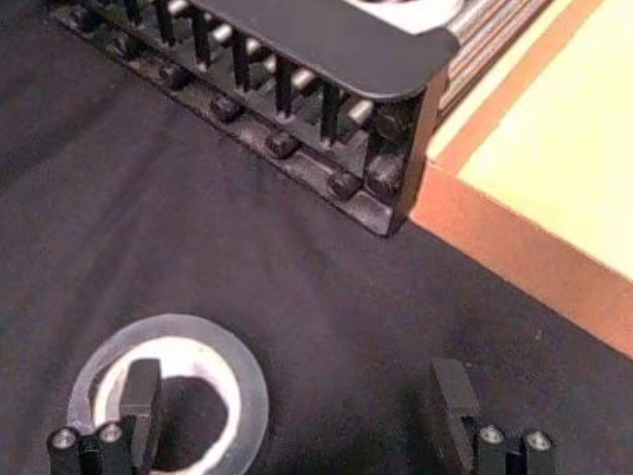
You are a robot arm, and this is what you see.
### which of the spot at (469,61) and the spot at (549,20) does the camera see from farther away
spot at (549,20)

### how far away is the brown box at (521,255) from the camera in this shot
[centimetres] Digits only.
23.6

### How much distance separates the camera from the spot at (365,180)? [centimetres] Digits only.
24.1

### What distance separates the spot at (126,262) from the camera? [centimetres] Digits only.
25.0

